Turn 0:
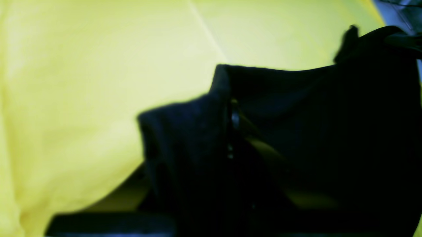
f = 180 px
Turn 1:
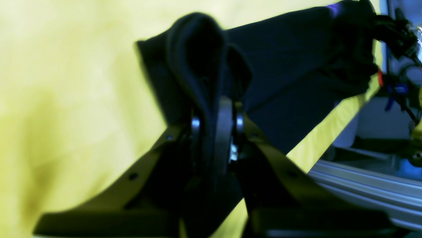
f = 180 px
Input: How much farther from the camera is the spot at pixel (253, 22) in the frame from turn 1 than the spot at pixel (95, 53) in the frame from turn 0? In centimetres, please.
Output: 8.2 centimetres.
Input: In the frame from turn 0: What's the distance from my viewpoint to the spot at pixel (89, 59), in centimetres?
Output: 17.1 centimetres.
